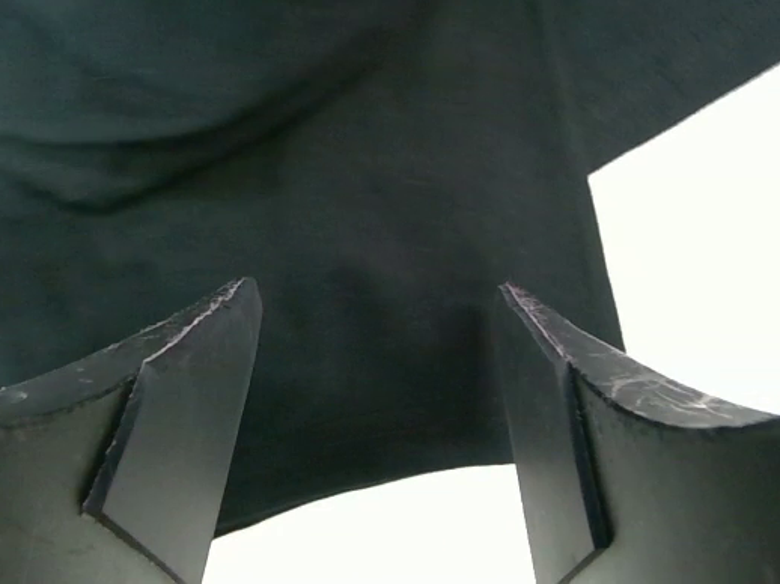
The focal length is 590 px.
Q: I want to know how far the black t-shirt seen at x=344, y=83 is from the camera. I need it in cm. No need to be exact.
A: around 16 cm
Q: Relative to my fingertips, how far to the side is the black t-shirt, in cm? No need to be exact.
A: left 1 cm
